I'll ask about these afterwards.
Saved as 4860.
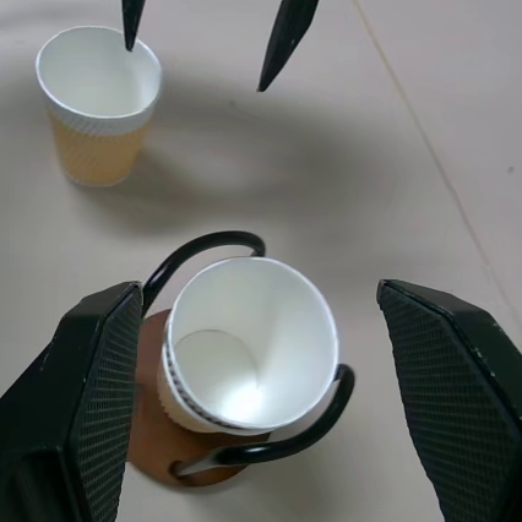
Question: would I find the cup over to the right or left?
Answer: left

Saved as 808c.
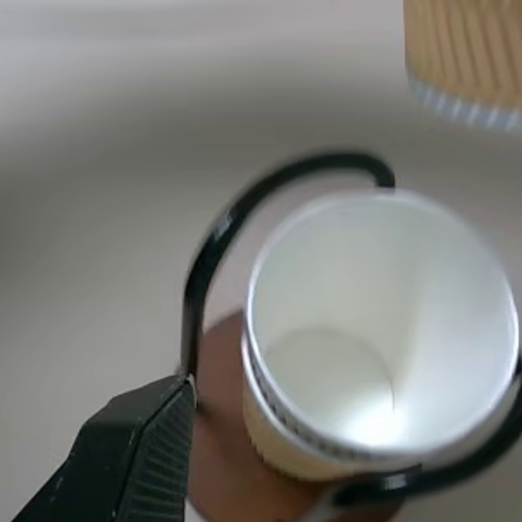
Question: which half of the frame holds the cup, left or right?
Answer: right

